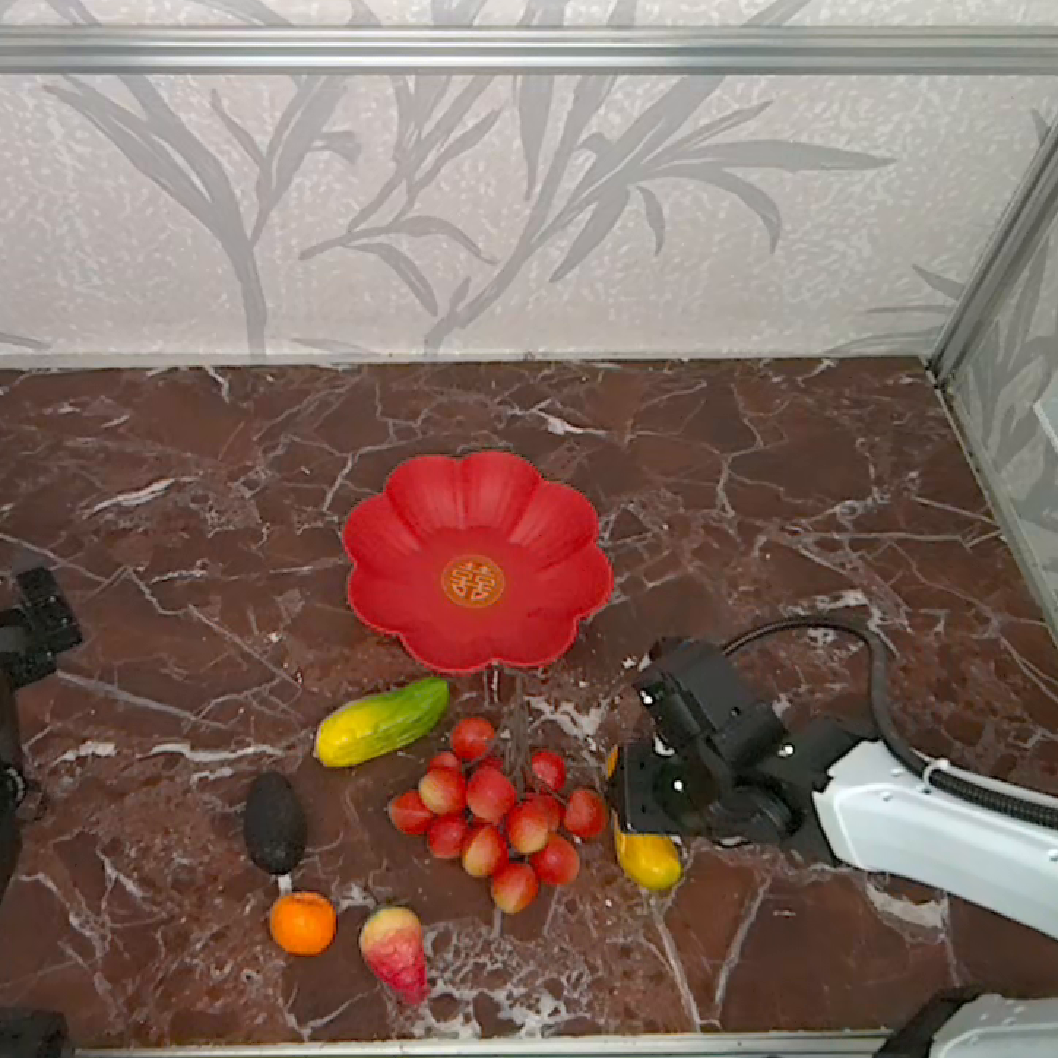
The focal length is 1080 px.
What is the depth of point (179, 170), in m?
1.084
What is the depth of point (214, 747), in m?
0.944
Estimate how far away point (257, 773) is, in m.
0.920
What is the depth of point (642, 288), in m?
1.211
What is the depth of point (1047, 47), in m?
0.960
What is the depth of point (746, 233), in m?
1.156
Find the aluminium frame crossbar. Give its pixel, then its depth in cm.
(988, 50), 97.0 cm
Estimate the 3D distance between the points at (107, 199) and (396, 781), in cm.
64.7
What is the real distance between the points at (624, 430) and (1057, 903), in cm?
71.6
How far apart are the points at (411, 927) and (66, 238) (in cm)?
76.8
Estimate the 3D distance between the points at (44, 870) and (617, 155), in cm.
84.5
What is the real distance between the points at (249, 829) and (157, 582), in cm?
28.4
